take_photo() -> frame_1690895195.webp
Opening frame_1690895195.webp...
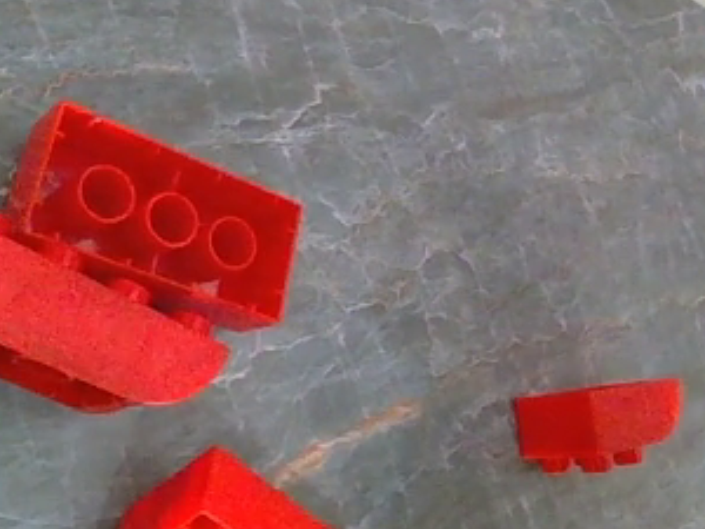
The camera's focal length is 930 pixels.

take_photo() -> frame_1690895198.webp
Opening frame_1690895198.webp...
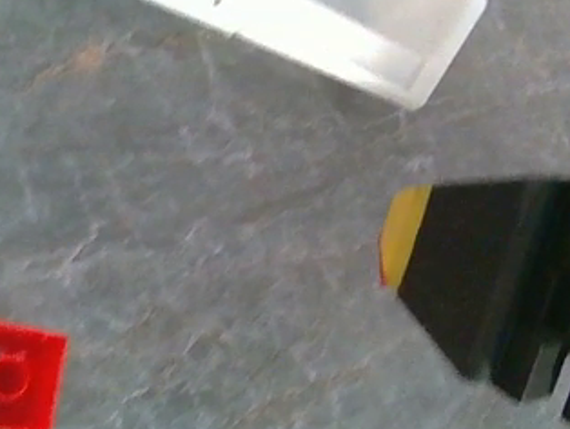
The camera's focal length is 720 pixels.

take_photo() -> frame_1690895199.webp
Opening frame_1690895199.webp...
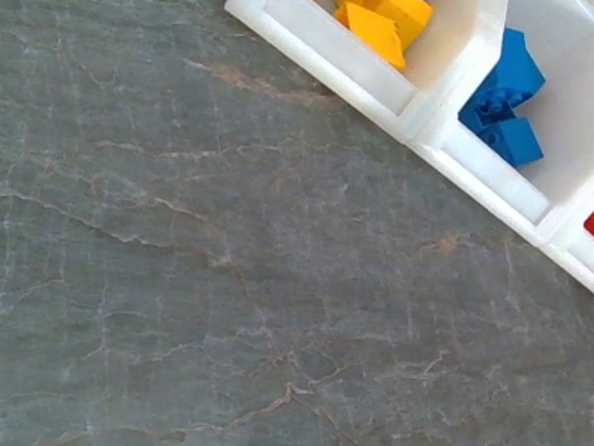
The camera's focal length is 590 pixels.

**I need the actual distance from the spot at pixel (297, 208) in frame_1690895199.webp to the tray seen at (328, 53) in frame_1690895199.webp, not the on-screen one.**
About 8.1 cm.

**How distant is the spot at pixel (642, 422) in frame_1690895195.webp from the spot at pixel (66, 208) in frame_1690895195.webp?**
About 18.4 cm.

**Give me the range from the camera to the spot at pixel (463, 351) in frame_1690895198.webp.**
About 19.5 cm.

